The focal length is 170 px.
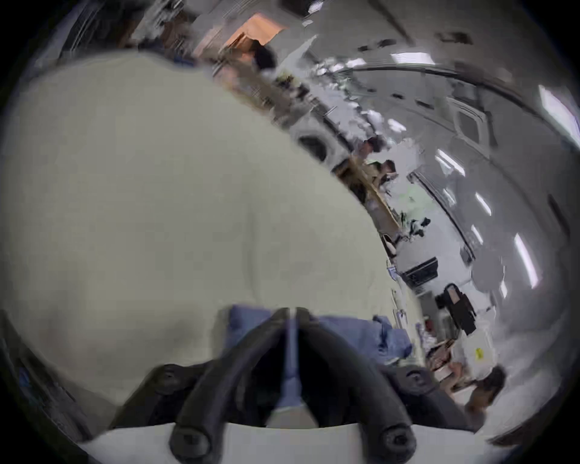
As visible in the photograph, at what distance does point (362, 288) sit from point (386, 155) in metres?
7.26

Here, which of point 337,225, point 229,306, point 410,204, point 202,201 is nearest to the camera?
point 229,306

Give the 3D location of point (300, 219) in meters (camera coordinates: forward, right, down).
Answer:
(0.402, 0.024, -0.030)

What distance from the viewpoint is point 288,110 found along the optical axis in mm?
1350

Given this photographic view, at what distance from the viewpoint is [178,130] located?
0.775 ft

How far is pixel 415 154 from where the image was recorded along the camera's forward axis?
17.430 feet

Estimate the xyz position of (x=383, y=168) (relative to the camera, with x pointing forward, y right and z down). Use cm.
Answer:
(222.1, 138.6, -96.2)

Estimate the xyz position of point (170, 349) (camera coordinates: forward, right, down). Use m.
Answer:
(0.103, -0.104, 0.101)

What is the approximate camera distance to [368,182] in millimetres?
1744

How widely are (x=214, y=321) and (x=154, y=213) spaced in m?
0.13

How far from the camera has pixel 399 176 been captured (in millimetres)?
6086

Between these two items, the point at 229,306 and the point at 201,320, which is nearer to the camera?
the point at 201,320

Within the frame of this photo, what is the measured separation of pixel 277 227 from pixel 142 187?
0.23 metres

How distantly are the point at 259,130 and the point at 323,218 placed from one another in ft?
1.25

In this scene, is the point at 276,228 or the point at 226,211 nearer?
the point at 226,211

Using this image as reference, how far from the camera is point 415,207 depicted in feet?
14.15

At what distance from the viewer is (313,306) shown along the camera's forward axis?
278mm

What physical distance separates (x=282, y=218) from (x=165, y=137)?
0.884 feet

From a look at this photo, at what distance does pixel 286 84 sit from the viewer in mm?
1936

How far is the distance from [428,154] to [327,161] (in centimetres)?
699.4

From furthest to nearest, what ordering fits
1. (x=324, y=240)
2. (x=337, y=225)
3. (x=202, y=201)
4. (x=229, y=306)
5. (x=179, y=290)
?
(x=337, y=225) → (x=324, y=240) → (x=202, y=201) → (x=229, y=306) → (x=179, y=290)

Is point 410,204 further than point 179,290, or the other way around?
point 410,204

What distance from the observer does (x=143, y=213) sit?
0.14m
